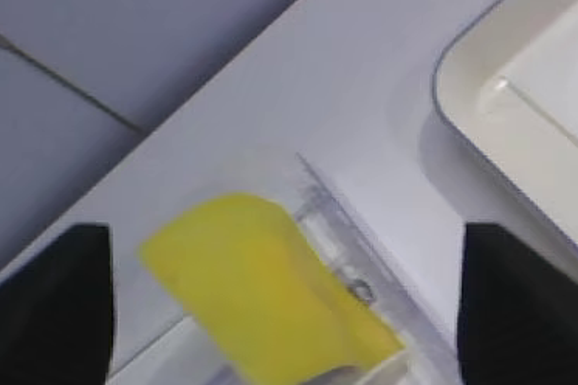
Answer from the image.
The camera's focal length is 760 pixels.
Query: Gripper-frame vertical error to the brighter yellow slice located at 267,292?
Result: 8.5 cm down
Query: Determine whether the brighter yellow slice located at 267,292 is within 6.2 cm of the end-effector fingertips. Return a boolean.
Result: false
